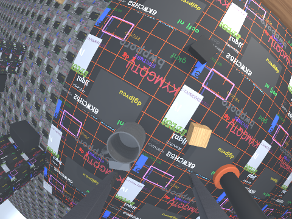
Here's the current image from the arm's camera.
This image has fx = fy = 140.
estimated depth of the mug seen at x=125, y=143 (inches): 14.9
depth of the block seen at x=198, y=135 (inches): 12.0
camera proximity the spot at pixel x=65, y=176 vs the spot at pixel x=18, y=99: spot at pixel x=65, y=176
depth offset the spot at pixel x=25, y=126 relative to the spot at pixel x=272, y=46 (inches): 36.6
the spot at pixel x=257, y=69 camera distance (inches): 11.8
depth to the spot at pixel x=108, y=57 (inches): 13.9
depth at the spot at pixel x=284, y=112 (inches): 11.8
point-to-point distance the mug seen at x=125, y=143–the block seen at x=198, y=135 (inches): 7.8
